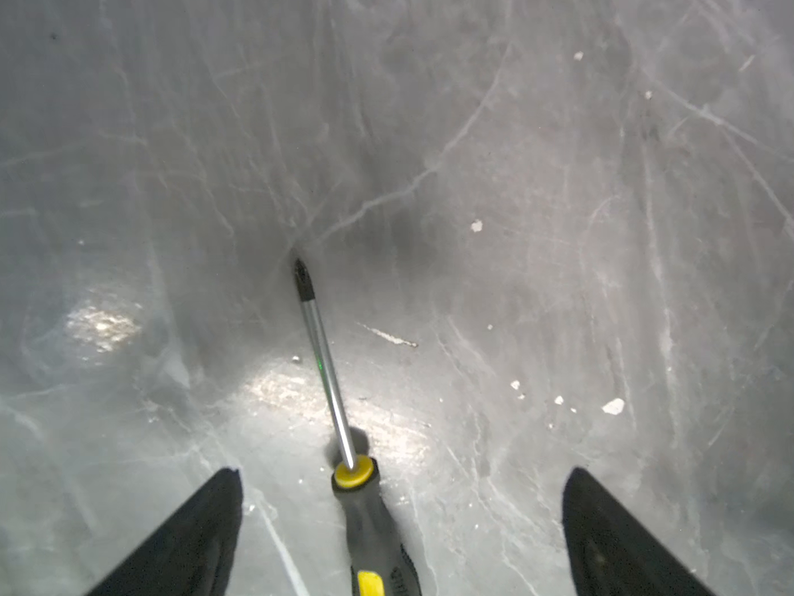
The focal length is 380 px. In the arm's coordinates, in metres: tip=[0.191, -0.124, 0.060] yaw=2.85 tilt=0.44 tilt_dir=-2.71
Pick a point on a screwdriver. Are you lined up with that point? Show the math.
Screwdriver: at (353, 472)
Spot straight below the gripper: (360, 391)
Offset right in the picture: about -0.005 m
Offset up in the picture: about -0.025 m
Picture right, in the arm's axes = (cos(yaw), sin(yaw)) = (cos(2.85), sin(2.85)) = (-0.958, 0.287)
Picture up, in the arm's axes = (-sin(yaw), cos(yaw)) = (-0.287, -0.958)
Move = offset right * picture right + offset up * picture up = -0.005 * (-0.958, 0.287) + (-0.025) * (-0.287, -0.958) = (0.012, 0.023) m
Target = tip + move = (0.191, -0.124) + (0.012, 0.023) = (0.203, -0.101) m
Length of the move = sqrt(0.012^2 + 0.023^2) = 0.026 m
Lined up (within 0.02 m)? 0.026 >= 0.02, so no
